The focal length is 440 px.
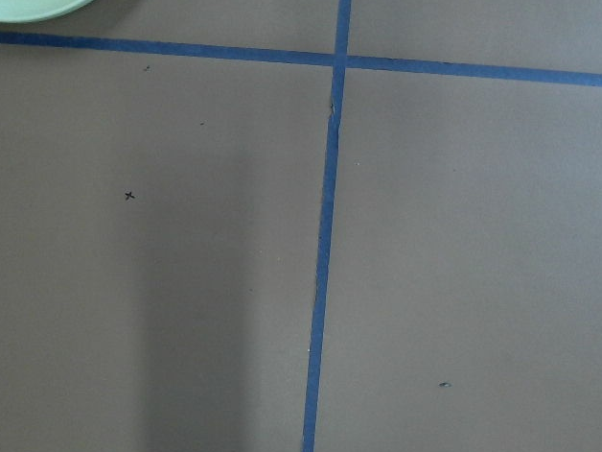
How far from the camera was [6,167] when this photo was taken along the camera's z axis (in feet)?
1.23

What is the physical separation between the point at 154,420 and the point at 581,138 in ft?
1.41

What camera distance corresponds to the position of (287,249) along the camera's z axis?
14.69 inches

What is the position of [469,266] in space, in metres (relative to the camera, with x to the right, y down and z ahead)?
(0.141, 0.034, 0.372)

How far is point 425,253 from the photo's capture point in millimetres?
372

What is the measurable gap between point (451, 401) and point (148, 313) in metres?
0.27

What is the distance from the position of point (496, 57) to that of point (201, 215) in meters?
0.28

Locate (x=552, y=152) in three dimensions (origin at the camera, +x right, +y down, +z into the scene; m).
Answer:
(0.209, -0.061, 0.368)

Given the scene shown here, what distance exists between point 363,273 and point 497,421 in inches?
6.69

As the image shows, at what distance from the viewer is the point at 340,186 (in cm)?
37.1

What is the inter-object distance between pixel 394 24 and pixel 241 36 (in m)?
0.13

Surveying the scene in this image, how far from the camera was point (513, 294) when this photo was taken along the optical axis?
0.37 metres

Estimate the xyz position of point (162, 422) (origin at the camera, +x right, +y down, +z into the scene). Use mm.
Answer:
(-118, 168, 378)

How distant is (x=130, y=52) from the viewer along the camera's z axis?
1.213ft

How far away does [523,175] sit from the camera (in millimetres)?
369

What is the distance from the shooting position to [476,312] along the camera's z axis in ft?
1.22

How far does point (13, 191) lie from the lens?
0.37m

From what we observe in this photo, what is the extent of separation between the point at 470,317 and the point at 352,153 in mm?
170
